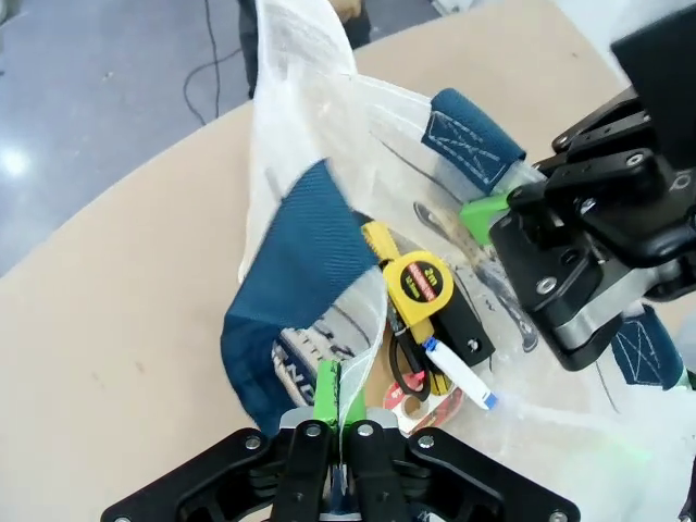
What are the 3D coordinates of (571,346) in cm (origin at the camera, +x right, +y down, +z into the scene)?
(6.8, 2.2, 10.0)

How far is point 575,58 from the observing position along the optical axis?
1.848ft

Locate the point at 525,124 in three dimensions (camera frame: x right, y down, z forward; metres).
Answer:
(0.269, -0.209, 0.499)

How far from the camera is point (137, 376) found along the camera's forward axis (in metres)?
0.365

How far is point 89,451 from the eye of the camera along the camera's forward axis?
33.8cm

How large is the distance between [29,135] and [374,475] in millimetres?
1873

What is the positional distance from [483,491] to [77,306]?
1.419 feet

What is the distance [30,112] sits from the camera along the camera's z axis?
1.262 meters

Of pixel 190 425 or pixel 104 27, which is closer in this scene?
pixel 190 425

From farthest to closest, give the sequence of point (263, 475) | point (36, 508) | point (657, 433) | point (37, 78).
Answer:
point (37, 78)
point (657, 433)
point (36, 508)
point (263, 475)

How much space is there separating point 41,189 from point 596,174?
1.691 metres

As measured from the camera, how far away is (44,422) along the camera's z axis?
0.334m

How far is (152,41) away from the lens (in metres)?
1.387

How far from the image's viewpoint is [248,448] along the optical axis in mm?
93

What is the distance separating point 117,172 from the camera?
1268mm

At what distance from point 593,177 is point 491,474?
0.295ft

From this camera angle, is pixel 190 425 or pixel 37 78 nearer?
pixel 190 425

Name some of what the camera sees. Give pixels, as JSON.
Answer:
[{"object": "white marker", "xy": [457, 375]}, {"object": "black box", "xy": [462, 327]}, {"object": "navy strap", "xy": [299, 273]}, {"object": "yellow tape measure", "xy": [419, 285]}]
